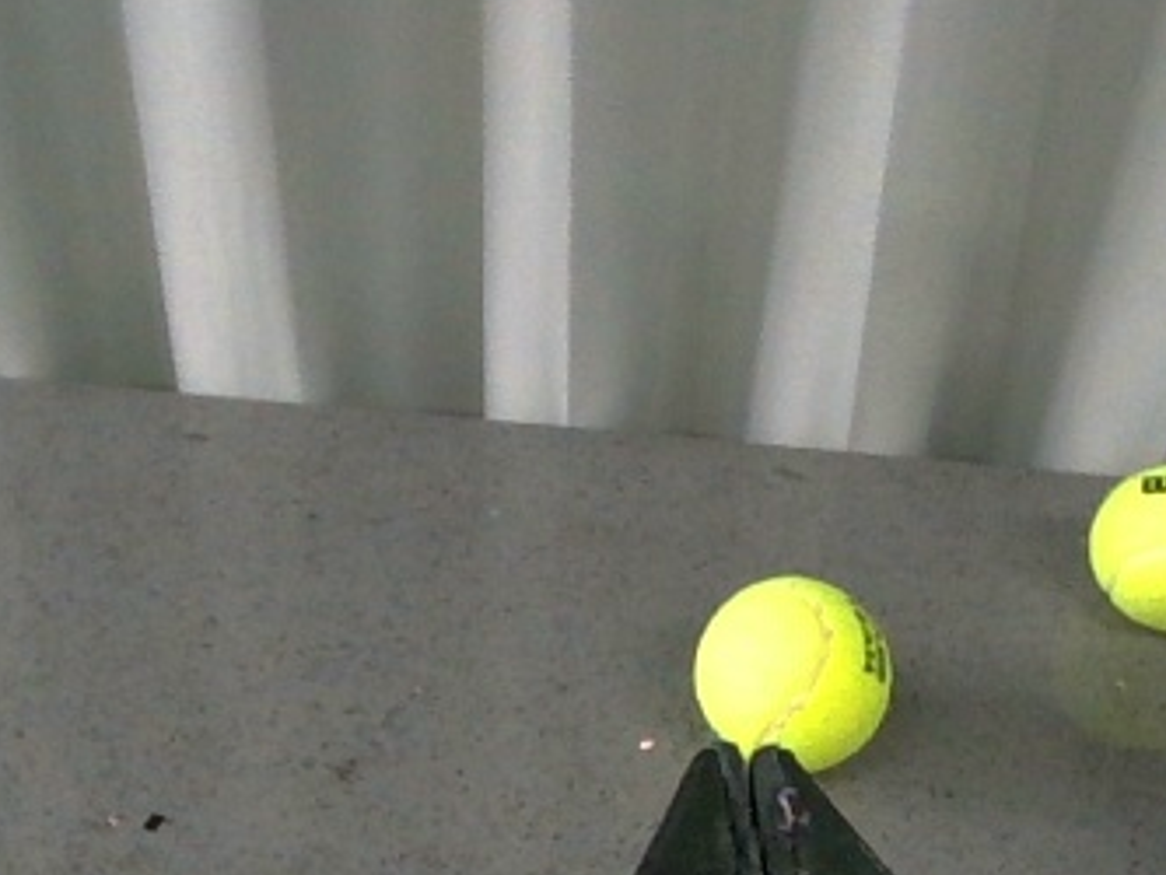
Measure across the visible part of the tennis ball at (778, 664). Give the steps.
Actual size ≈ 6.4 cm
Endpoints: (702, 643), (888, 695)
Apparent size = √((888 - 702)² + (695 - 643)²) = 193 px
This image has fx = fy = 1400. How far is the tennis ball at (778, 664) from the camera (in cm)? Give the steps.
Depth = focal length · actual size / apparent size = 1400 · 6.4 / 193 = 46.4 cm
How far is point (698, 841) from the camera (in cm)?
8.6
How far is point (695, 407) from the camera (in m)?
0.694
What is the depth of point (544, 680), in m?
0.525
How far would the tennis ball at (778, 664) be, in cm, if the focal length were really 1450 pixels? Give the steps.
Depth = focal length · actual size / apparent size = 1450 · 6.4 / 193 = 48.1 cm
